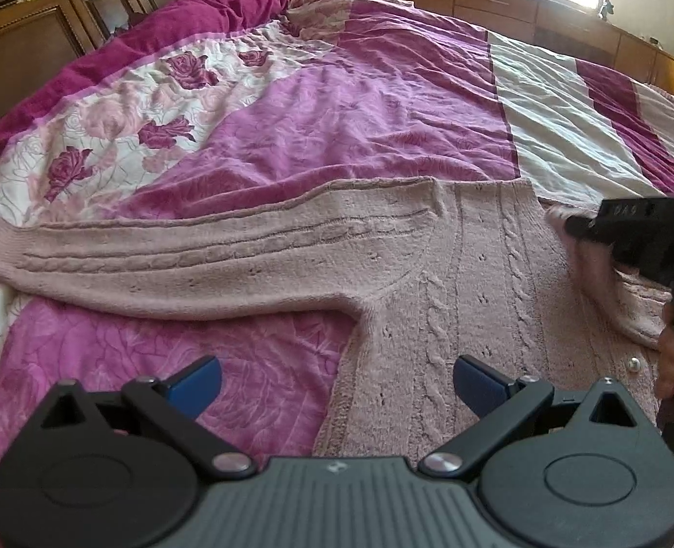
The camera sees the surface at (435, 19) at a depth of 866 mm.
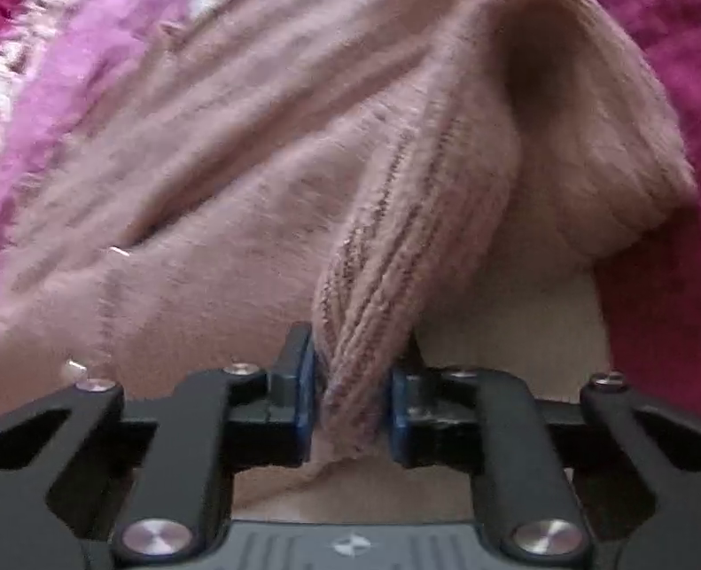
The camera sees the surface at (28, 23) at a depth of 1086 mm.
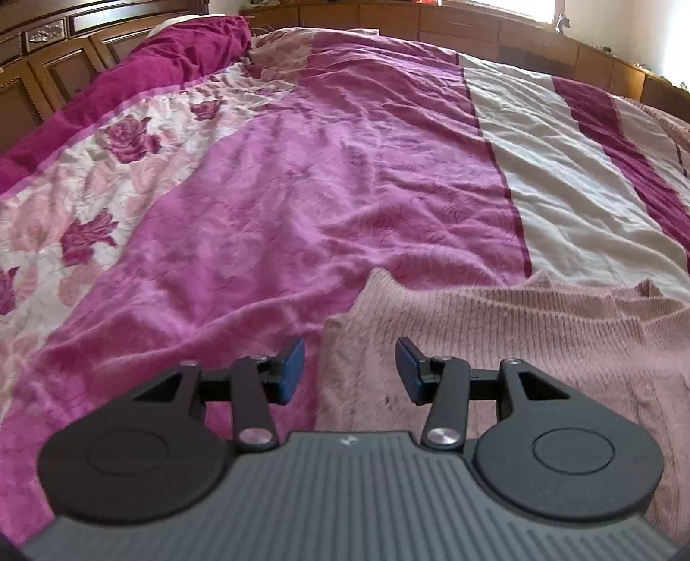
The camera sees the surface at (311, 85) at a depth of 655 mm.
